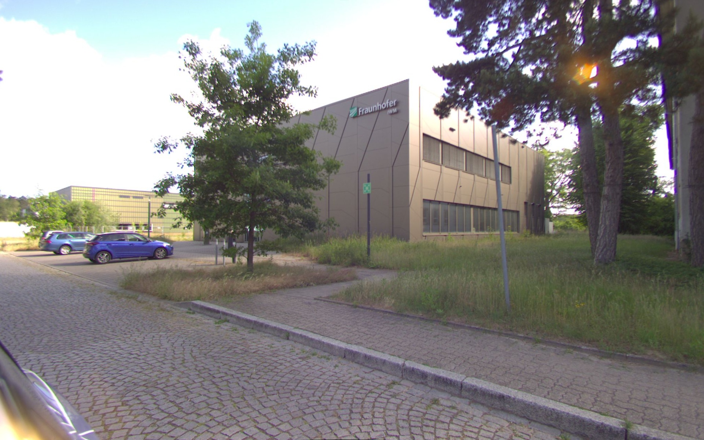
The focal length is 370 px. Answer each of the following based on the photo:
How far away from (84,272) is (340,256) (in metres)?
10.2

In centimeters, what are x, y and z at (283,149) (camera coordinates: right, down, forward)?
(-175, -189, 1024)

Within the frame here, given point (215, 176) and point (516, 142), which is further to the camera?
point (516, 142)

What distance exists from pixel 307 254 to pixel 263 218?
278 inches

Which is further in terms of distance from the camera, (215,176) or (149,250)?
(149,250)

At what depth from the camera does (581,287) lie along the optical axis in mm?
6327

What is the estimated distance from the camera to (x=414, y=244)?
19.2 m

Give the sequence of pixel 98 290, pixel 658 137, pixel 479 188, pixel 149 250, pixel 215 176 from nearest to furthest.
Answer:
1. pixel 215 176
2. pixel 98 290
3. pixel 149 250
4. pixel 479 188
5. pixel 658 137

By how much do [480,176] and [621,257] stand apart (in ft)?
61.1

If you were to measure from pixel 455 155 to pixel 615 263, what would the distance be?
1684 centimetres

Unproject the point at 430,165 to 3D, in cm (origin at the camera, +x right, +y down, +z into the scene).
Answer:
(539, -332, 2347)

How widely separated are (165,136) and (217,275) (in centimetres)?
451

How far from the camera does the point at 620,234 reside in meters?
10.7

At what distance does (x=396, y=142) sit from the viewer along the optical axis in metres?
22.0

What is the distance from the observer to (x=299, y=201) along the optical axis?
952 centimetres

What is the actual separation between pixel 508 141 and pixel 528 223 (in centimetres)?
3178

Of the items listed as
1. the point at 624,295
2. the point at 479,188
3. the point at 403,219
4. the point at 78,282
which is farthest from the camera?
the point at 479,188

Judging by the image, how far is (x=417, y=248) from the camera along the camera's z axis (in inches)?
701

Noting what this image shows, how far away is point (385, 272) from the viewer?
12.4 metres

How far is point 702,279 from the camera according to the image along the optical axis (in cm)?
761

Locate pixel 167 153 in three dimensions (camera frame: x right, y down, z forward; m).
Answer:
(-4.54, -1.62, 9.30)

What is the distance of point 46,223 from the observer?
32.3 meters

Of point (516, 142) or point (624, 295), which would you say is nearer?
point (624, 295)
